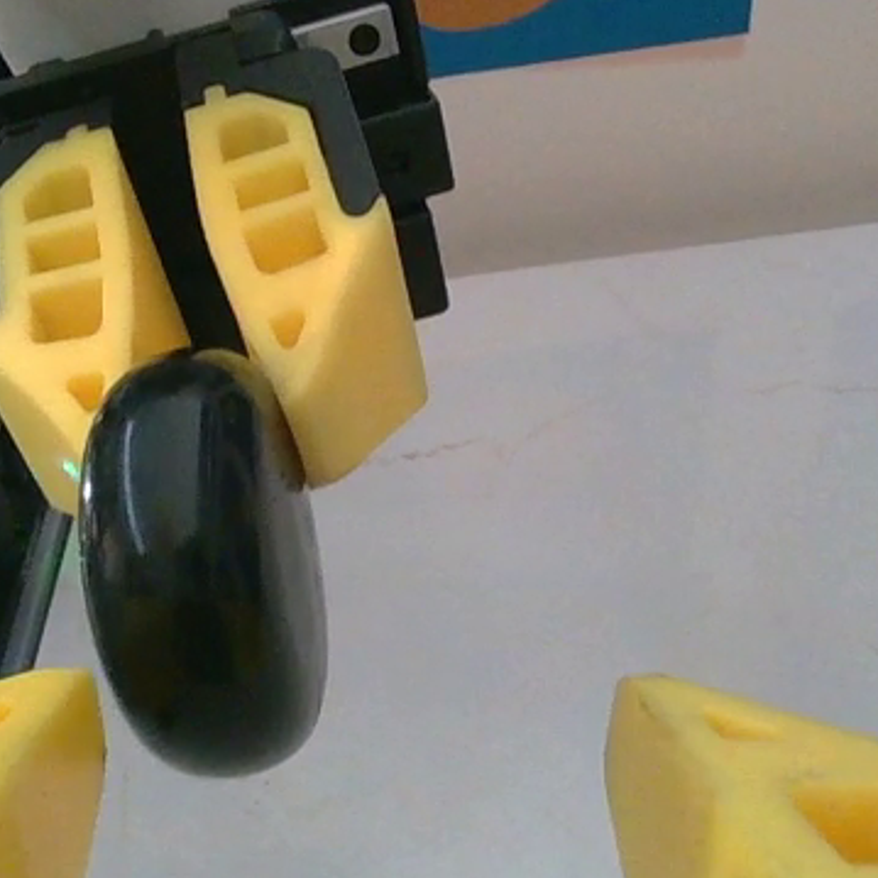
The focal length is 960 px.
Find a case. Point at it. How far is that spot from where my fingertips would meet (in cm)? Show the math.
Where the fingertips would meet: at (356, 717), depth: about 9.4 cm
Case: at (201, 558), depth: about 9.5 cm
Forward = object depth - fingertip depth = 9.5 - 9.4 = 0.1 cm
Right of the fingertips: about -1.5 cm
Down from the fingertips: about -1.5 cm
Distance = sqrt(forward^2 + right^2 + down^2) = sqrt(0.1^2 + (-1.5)^2 + (-1.5)^2) = 2.1 cm
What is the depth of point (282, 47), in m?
0.163
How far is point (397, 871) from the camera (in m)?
0.351
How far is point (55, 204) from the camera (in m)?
0.151
